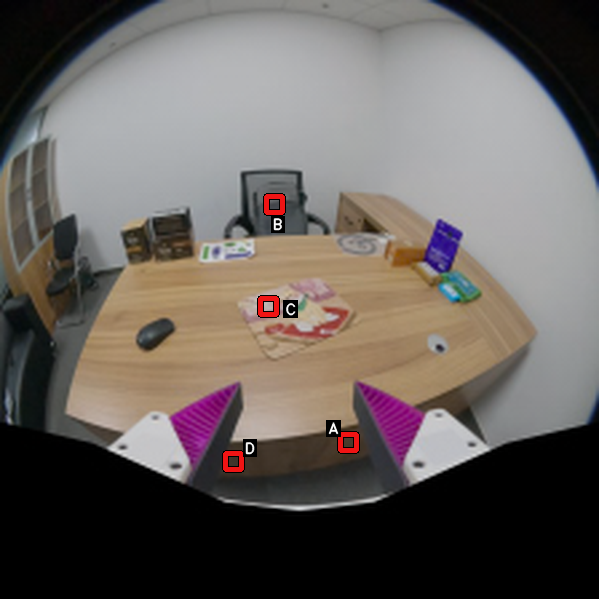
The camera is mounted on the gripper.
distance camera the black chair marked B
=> roughly 135.9 cm
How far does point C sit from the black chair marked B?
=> roughly 97.5 cm
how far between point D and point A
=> roughly 29.5 cm
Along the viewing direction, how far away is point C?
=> roughly 59.3 cm
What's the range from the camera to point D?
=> roughly 47.0 cm
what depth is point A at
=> roughly 48.4 cm
